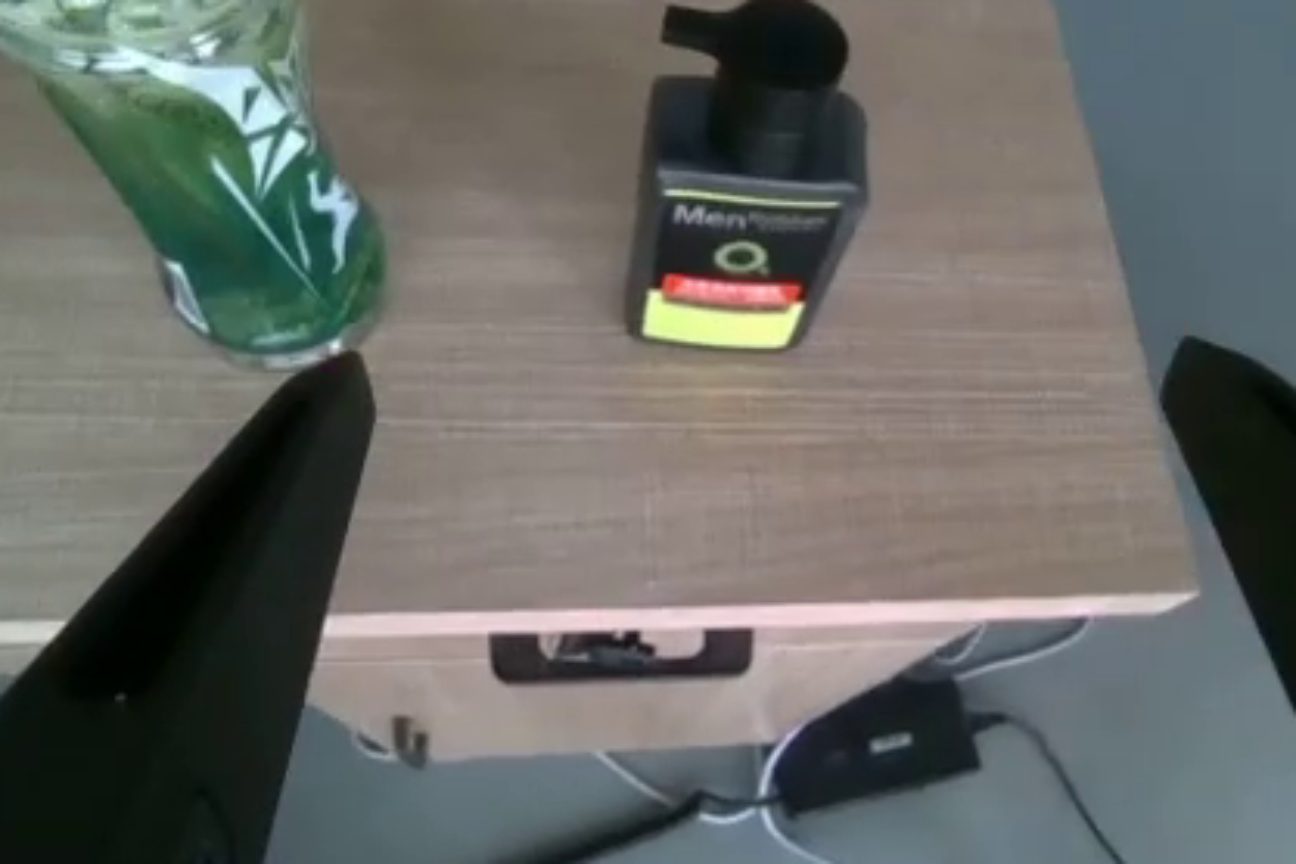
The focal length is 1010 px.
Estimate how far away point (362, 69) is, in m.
0.393
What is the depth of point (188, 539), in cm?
9.1
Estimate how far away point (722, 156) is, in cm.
29.4
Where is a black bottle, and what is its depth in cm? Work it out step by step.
Pixel: (753, 172)
Edges: (645, 160), (864, 185)
Size in the image = sqrt((864 - 645)^2 + (185 - 160)^2) = 220 px
Real size ≈ 6.4 cm
Distance from the camera = focal length * real size / size in the image = 1010 * 6.4 / 220 = 29.4 cm
